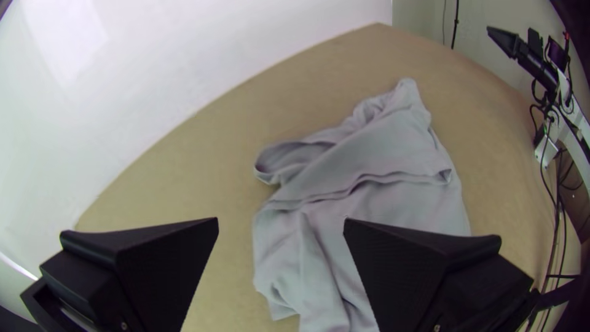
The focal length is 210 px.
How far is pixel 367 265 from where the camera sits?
8.2cm

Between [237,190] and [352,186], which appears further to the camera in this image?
[237,190]

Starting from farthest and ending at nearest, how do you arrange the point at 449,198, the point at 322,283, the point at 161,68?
the point at 161,68 > the point at 449,198 > the point at 322,283

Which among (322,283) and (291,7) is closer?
(322,283)

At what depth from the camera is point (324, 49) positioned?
1.700 ft

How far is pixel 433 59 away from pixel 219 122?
0.59 metres

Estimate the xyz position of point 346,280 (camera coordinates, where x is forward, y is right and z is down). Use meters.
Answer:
(0.191, 0.068, 0.117)

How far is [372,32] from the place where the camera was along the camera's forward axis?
56.4 cm

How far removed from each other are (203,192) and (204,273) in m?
0.12

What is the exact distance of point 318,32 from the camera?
546 mm

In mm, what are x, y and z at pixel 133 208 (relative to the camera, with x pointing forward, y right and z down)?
(323, -277, 75)

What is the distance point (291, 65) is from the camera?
1.604 feet

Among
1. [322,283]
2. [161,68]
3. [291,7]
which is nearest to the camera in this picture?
[322,283]

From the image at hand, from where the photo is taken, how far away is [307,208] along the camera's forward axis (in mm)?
246

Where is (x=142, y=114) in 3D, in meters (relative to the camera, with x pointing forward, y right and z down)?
(0.373, -0.298, -0.117)

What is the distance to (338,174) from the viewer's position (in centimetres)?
25.7

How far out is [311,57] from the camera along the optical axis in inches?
19.55

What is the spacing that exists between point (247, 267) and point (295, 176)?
0.422 ft

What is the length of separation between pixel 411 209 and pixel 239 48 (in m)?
0.47

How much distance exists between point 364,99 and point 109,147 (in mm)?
539

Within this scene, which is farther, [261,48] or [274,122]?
[261,48]

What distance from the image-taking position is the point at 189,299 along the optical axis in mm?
70

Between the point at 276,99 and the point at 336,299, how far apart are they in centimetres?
36.1
